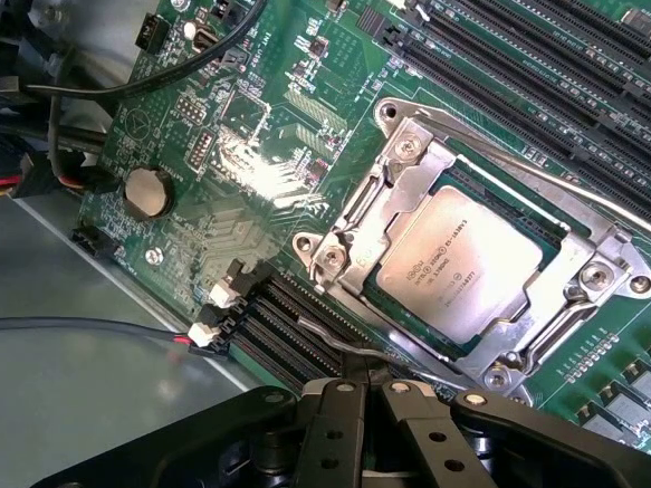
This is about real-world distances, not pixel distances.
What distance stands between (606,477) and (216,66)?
16.2cm

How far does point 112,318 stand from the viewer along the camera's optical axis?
0.574 feet

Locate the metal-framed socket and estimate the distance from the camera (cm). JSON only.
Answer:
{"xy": [356, 210], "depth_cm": 15.0}

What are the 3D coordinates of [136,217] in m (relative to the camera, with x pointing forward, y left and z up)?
(0.184, 0.079, 0.011)

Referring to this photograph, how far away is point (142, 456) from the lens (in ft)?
0.265

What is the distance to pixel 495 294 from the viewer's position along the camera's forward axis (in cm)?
14.0

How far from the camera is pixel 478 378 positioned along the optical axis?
14.9 centimetres

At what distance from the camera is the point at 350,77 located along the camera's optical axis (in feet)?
0.482

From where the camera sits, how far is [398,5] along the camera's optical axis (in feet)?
0.406

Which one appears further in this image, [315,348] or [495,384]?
[315,348]

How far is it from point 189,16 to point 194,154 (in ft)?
0.165

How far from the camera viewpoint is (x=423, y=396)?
0.357 feet

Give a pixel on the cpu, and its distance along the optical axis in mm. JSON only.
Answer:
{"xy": [457, 264], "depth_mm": 141}

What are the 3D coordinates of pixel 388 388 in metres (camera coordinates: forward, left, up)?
(0.115, -0.016, -0.038)

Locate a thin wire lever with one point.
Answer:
[507,159]

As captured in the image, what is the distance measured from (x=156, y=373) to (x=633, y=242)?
0.167 meters

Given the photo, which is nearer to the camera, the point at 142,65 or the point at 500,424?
the point at 500,424

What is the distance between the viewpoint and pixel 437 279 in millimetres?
144

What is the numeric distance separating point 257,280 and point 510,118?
0.324 feet

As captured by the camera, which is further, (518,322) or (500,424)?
(518,322)
